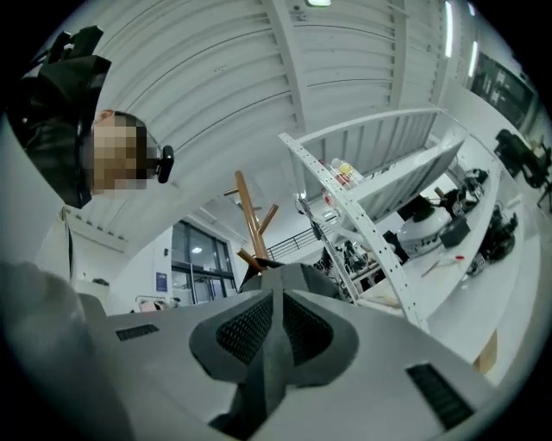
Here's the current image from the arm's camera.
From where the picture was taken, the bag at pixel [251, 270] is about 28 centimeters away.
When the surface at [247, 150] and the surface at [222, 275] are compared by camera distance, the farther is the surface at [222, 275].
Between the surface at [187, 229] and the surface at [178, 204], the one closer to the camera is the surface at [178, 204].
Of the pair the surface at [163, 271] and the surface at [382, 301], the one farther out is the surface at [163, 271].
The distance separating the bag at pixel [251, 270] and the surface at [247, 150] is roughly 165 centimeters.
